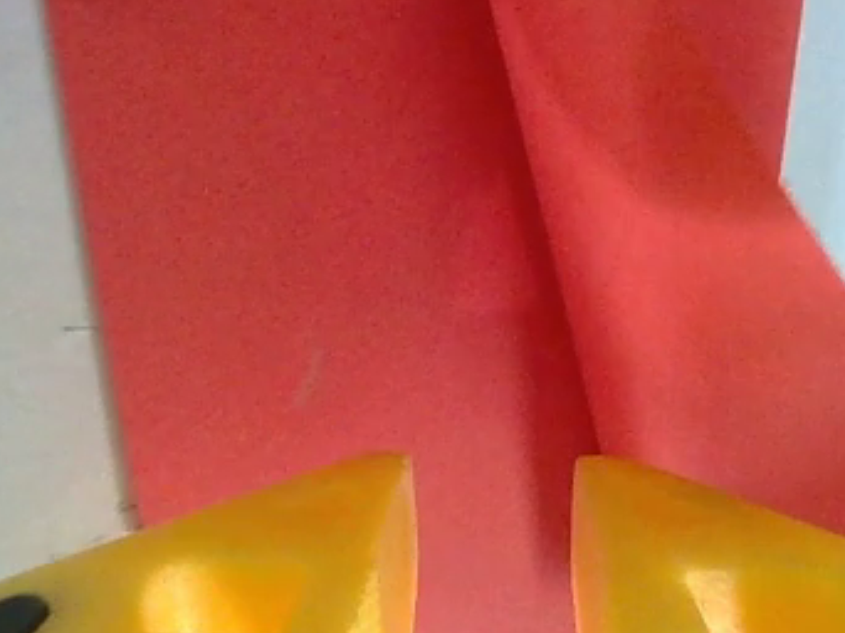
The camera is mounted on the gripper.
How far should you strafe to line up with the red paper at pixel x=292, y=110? About 19 millimeters to the left, I think.
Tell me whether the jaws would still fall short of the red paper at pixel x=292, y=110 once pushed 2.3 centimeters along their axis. no
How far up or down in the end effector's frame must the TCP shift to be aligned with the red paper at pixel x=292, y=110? Shift 37 millimeters up.
